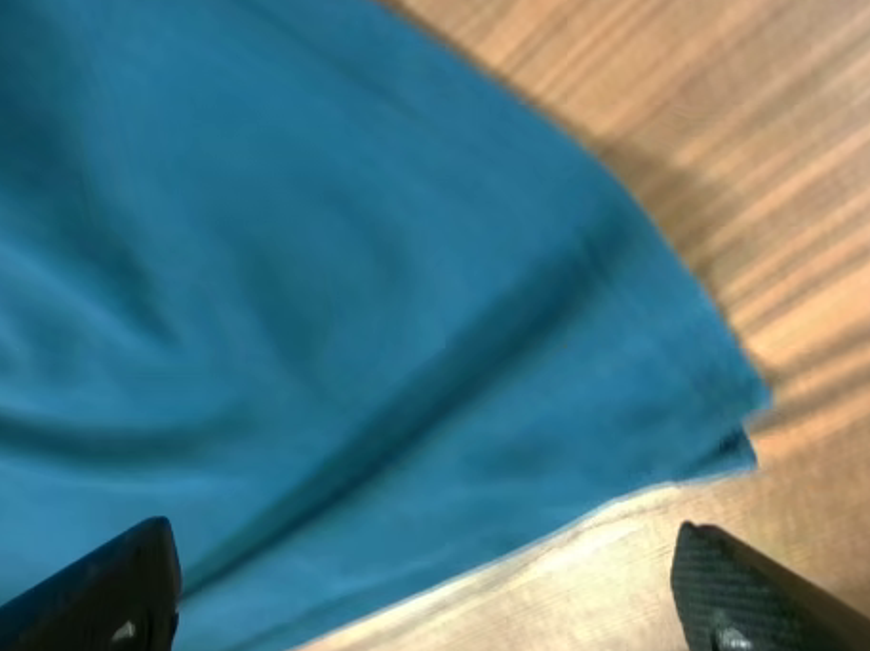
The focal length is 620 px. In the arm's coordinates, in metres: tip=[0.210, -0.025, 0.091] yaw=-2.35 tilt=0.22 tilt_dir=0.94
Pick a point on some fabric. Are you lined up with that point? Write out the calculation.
Fabric: at (261, 299)
Going straight down, the gripper lands at: (515, 292)
Error right in the picture: about -0.086 m
Error up in the picture: about -0.011 m
Picture right, in the arm's axes = (cos(yaw), sin(yaw)) = (cos(-2.35), sin(-2.35)) = (-0.703, -0.711)
Picture up, in the arm's axes = (-sin(yaw), cos(yaw)) = (0.711, -0.703)
Move = error right * picture right + error up * picture up = -0.086 * (-0.703, -0.711) + (-0.011) * (0.711, -0.703) = (0.053, 0.069) m
Goal = tip + move = (0.210, -0.025) + (0.053, 0.069) = (0.263, 0.044) m
Distance to move = sqrt(0.053^2 + 0.069^2) = 0.087 m
Lined up (within 0.02 m)? 0.087 >= 0.02, so no
